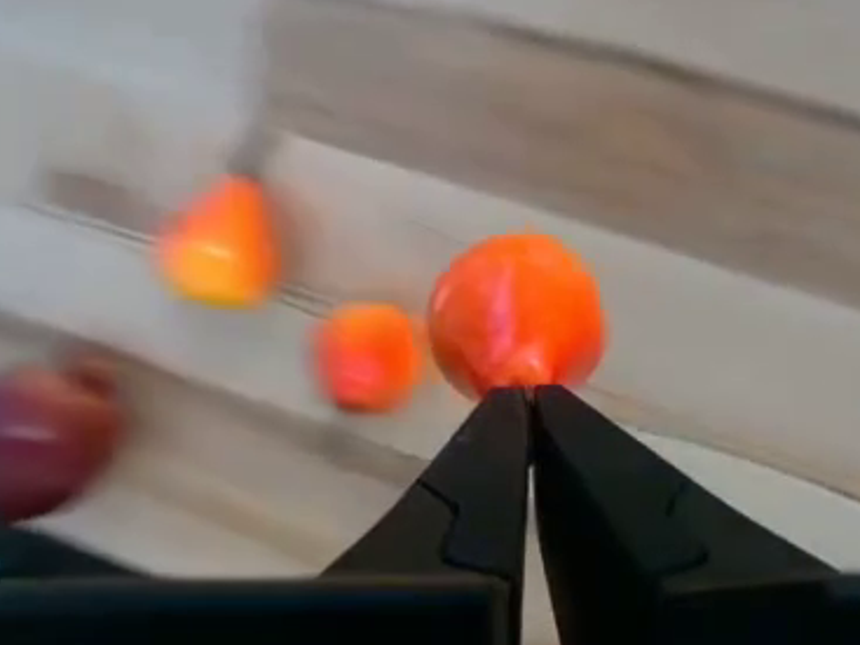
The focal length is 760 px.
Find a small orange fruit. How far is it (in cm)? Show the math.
Pixel: (219, 245)
Opposite edges: (217, 184), (217, 306)
Apparent size = 306 - 184 = 122 px
Real size ~ 3.3 cm
Depth = focal length * real size / apparent size = 760 * 3.3 / 122 = 20.6 cm
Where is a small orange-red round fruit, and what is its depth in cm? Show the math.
Pixel: (369, 364)
Opposite edges: (367, 303), (367, 411)
Apparent size = 411 - 303 = 108 px
Real size ~ 3.0 cm
Depth = focal length * real size / apparent size = 760 * 3.0 / 108 = 21.1 cm
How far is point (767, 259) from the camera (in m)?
0.189
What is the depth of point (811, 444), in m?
0.205
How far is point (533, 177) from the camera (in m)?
0.195
